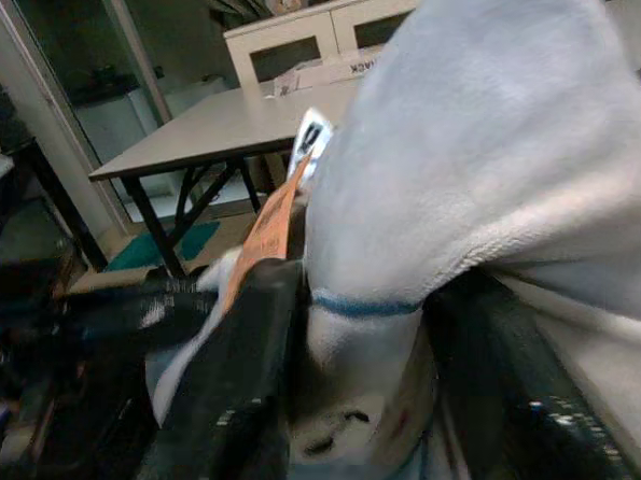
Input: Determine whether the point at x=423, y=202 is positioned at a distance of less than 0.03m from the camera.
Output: Nope
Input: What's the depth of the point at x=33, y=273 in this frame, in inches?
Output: About 6.8in
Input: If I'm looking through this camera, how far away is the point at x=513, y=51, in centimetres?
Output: About 7.2cm
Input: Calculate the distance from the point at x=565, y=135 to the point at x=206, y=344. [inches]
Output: About 2.6in
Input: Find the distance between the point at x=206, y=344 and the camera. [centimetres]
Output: About 6.8cm
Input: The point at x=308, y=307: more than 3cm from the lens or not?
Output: Yep
